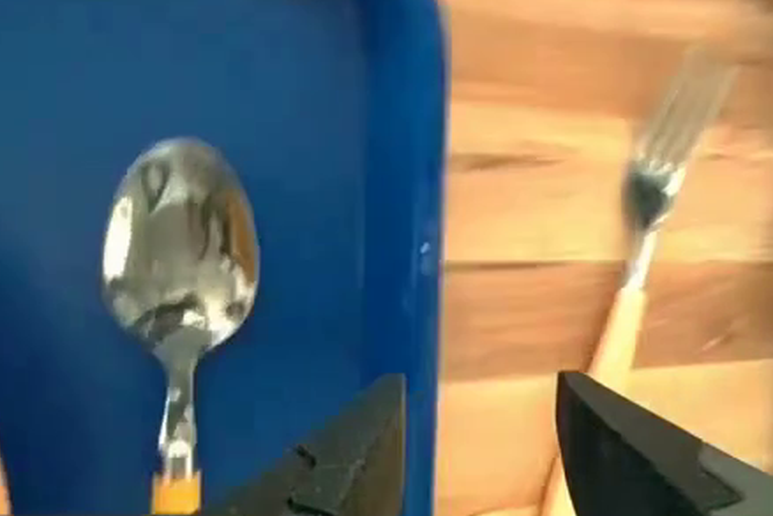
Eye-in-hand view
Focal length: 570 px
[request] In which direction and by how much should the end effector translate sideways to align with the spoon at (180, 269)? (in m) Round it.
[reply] 0.08 left
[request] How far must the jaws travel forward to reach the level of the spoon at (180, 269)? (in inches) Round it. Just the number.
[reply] 2
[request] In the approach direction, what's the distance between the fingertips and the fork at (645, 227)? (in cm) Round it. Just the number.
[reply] 13
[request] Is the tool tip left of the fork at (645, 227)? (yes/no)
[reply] Yes.
